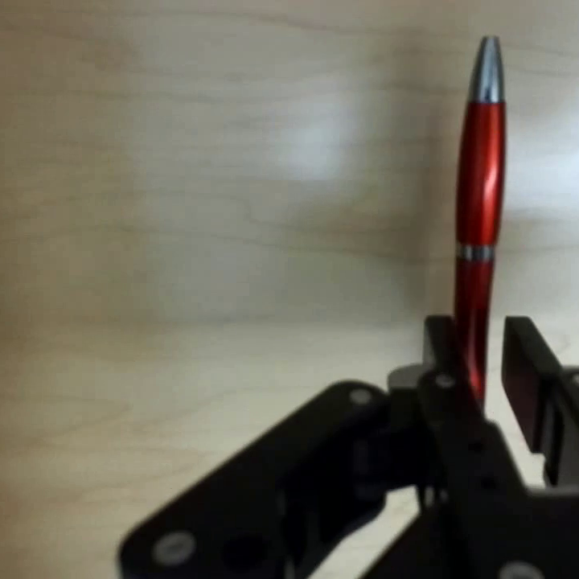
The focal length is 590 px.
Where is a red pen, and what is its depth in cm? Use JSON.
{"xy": [481, 155], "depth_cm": 14.4}
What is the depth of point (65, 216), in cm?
18.1
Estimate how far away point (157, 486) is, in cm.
22.2
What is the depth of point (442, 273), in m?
0.192
